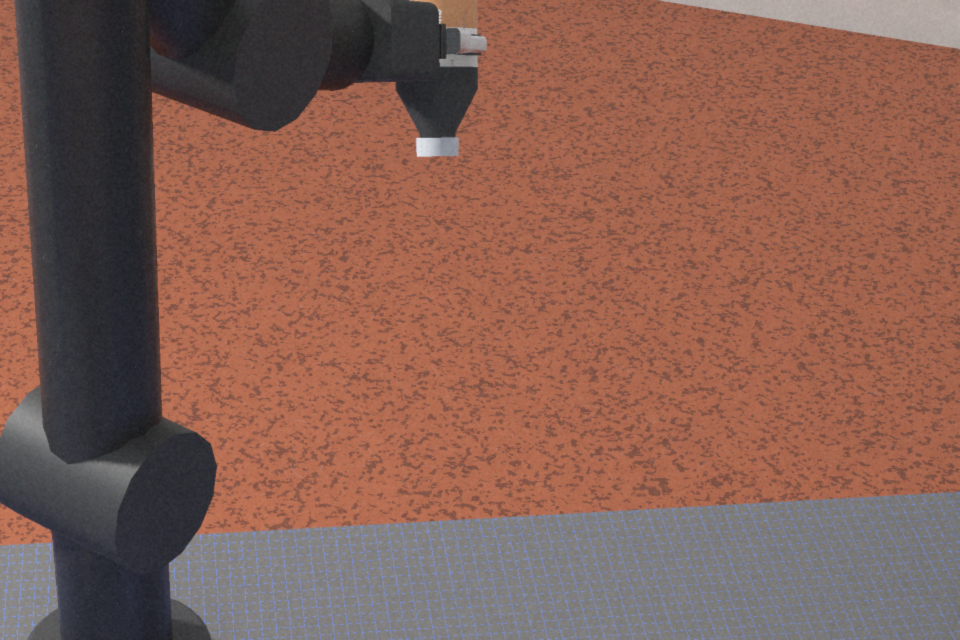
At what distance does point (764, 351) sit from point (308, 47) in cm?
181.2

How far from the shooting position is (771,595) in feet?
5.148

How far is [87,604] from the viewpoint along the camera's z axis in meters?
1.381

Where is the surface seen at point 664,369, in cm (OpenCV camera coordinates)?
(25.7, 6.9, 298.7)

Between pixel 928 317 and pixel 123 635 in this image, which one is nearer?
pixel 123 635

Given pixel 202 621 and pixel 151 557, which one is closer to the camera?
pixel 151 557

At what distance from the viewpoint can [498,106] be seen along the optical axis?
11.996 ft

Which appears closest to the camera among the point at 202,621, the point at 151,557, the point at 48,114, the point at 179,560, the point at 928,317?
the point at 48,114

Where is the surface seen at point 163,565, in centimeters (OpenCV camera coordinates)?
(-20.1, 15.6, 136.4)

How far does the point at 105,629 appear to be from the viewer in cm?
139.0

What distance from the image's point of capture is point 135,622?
139.4 cm

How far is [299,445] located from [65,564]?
4.690ft

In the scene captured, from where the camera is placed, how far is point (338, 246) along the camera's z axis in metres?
3.239

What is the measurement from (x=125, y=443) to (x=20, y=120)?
7.645ft

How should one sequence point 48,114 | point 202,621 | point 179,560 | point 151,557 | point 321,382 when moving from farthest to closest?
point 321,382
point 179,560
point 202,621
point 151,557
point 48,114

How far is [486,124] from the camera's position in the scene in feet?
11.804

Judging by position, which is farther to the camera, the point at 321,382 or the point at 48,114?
the point at 321,382

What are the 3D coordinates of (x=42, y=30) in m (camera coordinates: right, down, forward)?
(-0.239, -0.158, 1.174)

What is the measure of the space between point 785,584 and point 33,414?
0.572m

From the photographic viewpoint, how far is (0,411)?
2.843 m

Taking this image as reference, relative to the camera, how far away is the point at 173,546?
4.483 feet

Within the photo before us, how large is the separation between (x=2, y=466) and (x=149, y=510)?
0.330ft

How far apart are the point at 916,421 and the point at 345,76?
1.678 meters
